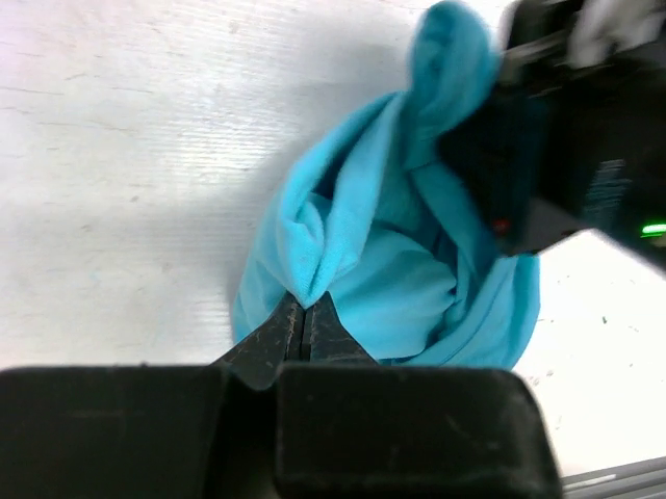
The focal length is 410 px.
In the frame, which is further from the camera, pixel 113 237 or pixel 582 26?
pixel 113 237

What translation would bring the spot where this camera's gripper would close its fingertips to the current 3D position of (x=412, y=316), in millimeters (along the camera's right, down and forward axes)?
(57, 20, 91)

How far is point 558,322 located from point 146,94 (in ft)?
1.192

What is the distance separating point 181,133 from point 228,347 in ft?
0.452

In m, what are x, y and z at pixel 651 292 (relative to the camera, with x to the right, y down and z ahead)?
(0.312, 0.037, 0.386)

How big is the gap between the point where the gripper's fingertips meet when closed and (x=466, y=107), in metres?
0.129

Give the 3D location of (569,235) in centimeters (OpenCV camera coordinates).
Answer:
(10.4, -0.8, 17.2)

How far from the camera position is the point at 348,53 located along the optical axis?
26.5 cm

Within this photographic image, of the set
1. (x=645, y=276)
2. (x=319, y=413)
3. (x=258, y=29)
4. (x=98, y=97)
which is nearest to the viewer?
(x=319, y=413)

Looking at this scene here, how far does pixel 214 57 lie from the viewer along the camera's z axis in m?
0.241

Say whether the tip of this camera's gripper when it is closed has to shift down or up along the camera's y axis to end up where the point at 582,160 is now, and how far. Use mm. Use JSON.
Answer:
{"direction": "up", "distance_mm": 48}

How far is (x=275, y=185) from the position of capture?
0.263 meters

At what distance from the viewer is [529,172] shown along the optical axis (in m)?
0.155

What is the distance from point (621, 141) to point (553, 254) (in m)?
0.243

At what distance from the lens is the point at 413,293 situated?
0.244m

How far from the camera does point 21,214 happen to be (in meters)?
0.223

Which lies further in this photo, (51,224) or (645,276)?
(645,276)

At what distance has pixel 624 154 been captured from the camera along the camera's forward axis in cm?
12.4

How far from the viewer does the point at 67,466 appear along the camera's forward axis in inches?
1.18

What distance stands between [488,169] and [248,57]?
0.156 metres

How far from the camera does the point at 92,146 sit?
22.9 cm

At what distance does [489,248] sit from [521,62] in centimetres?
11.2

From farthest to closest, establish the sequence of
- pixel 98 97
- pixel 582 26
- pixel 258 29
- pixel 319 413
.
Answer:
pixel 258 29 → pixel 98 97 → pixel 582 26 → pixel 319 413

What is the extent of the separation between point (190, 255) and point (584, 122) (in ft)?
0.696

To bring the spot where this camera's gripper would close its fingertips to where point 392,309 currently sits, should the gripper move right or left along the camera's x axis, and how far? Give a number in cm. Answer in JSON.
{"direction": "right", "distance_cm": 4.5}

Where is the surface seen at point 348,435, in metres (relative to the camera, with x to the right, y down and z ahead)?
(0.002, 0.014, 0.031)
